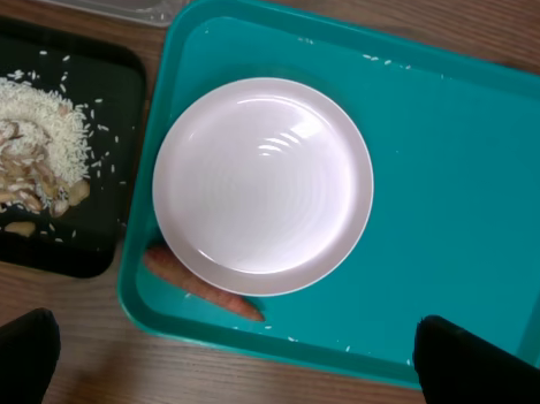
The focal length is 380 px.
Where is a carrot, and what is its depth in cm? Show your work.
Position in the image: (161, 261)
Opposite edges: (146, 251), (246, 318)
Span in the image = √((246 - 146)² + (318 - 251)²) = 120 px
Actual span ≈ 11.1 cm
Depth = focal length · actual span / span in the image = 380 · 11.1 / 120 = 35.1 cm
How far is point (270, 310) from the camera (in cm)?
35.9
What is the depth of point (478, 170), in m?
0.341
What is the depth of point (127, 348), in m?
0.362
